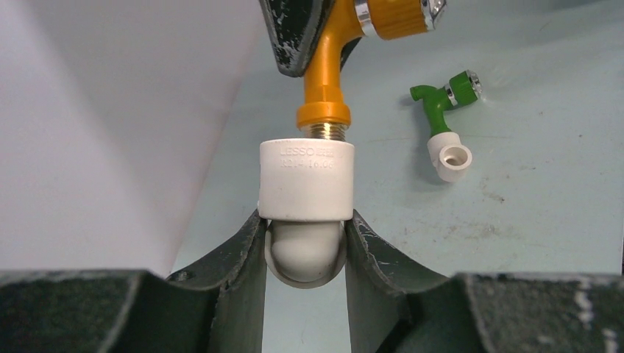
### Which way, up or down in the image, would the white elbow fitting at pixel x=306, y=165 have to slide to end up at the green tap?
up

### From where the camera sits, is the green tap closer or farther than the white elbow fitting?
farther

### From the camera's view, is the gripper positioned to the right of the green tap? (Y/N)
N

